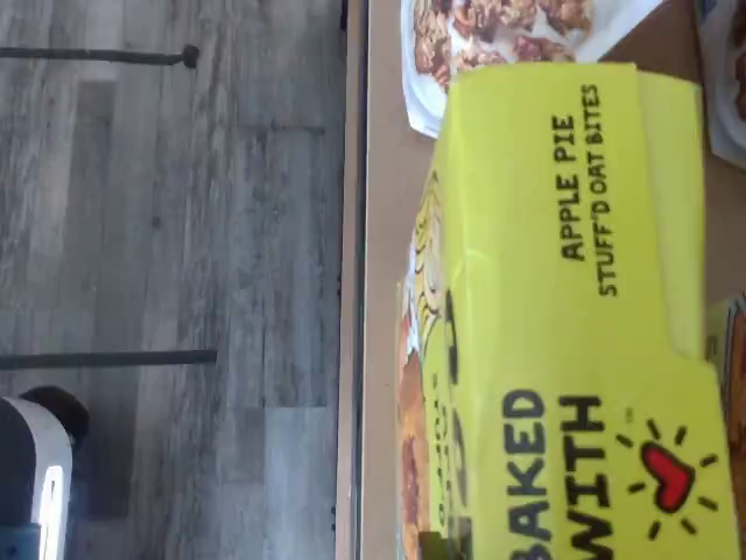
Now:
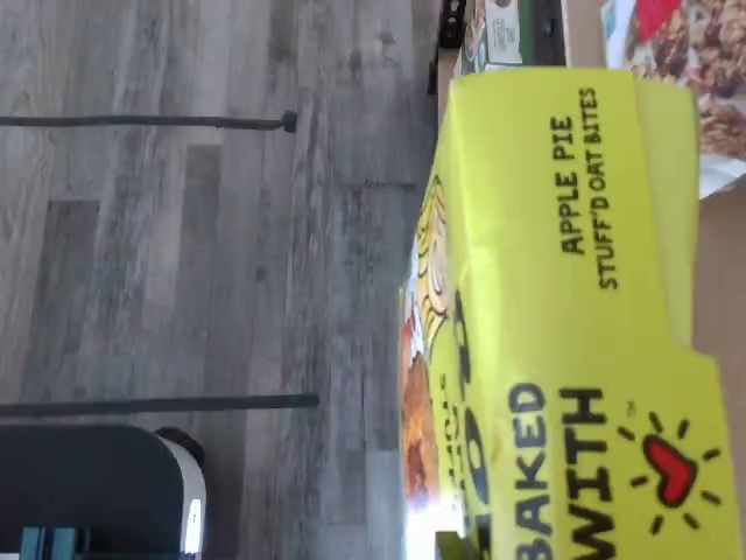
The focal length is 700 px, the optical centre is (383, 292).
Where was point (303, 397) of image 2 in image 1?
[200, 353]
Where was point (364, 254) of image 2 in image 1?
[268, 203]
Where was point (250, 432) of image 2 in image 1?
[143, 389]
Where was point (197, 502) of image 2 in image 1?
[57, 468]
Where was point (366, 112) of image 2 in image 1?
[274, 48]
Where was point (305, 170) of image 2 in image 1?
[207, 110]
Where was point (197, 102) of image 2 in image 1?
[90, 33]
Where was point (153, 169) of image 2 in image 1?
[40, 107]
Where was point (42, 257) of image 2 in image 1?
out of view
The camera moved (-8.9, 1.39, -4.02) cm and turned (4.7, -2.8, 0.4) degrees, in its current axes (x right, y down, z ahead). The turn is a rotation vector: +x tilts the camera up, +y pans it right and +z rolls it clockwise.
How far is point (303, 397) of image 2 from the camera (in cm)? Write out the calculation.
Same point in image 1: (200, 353)
Lens distortion: small
With the camera's turn undone = (200, 353) rotated by (-4.7, 2.8, -0.4) degrees = (235, 412)
Parallax in x = 235 - 303 = -68 px
Pixels from centre = 235 - 383 = -148 px
Depth = (focal length * move right - pixels from centre * move ahead) / parallax = (700 * (-8.9) - (-148) * (-4.02)) / (-68) = (-6230 - 594.96) / (-68) = -6824.96 / (-68) = 100.4 cm
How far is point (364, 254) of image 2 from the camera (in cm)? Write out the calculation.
Same point in image 1: (268, 203)
Lens distortion: small
With the camera's turn undone = (268, 203) rotated by (-4.7, 2.8, -0.4) degrees = (303, 262)
Parallax in x = 303 - 364 = -61 px
Pixels from centre = 303 - 383 = -80 px
Depth = (focal length * move right - pixels from centre * move ahead) / parallax = (700 * (-8.9) - (-80) * (-4.02)) / (-61) = (-6230 - 321.6) / (-61) = -6551.6 / (-61) = 107.4 cm
